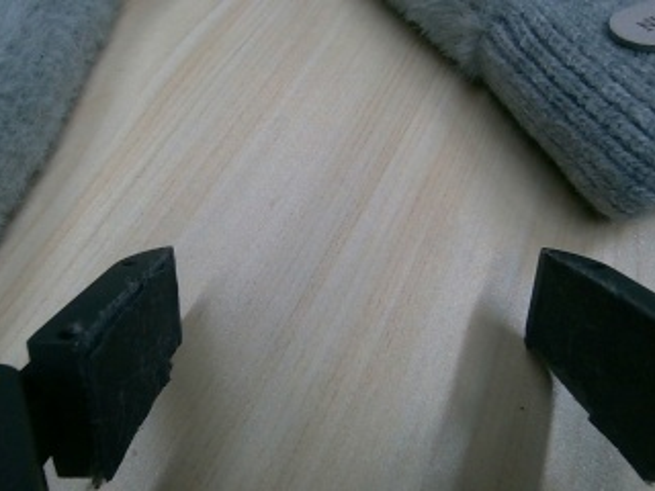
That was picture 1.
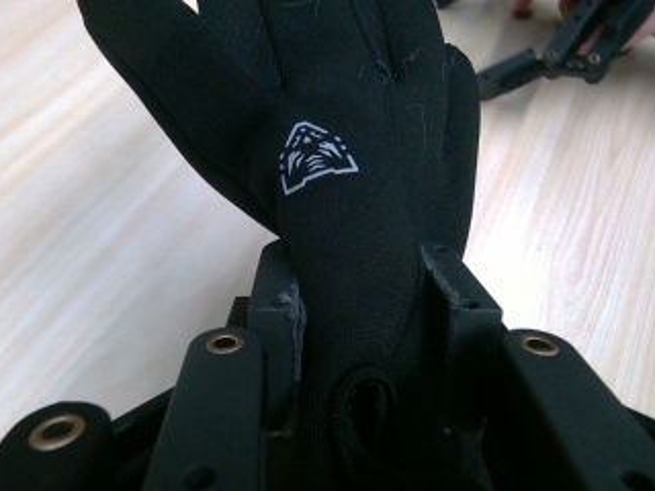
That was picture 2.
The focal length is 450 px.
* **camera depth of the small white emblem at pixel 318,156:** 95 mm.
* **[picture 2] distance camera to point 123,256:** 208 mm.
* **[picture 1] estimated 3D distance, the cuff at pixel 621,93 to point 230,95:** 107 mm.
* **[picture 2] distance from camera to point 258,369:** 65 mm.
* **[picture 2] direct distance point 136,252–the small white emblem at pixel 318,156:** 148 mm.
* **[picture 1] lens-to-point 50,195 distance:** 122 mm.
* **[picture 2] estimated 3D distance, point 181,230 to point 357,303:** 157 mm.
